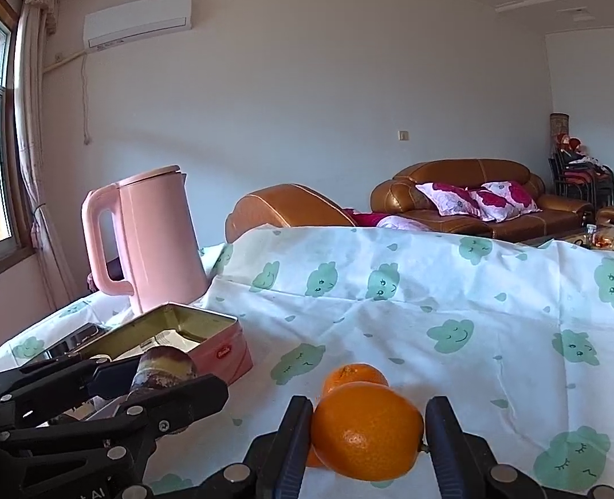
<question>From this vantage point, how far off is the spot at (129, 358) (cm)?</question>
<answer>16.4 centimeters</answer>
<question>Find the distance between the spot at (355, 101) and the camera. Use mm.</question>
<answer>2745 millimeters</answer>
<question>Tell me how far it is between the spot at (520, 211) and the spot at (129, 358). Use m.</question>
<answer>3.079 meters</answer>
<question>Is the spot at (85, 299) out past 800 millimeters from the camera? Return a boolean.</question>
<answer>false</answer>
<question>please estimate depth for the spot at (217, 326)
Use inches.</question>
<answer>13.8 inches</answer>
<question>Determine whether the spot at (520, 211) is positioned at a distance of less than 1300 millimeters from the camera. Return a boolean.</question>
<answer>false</answer>
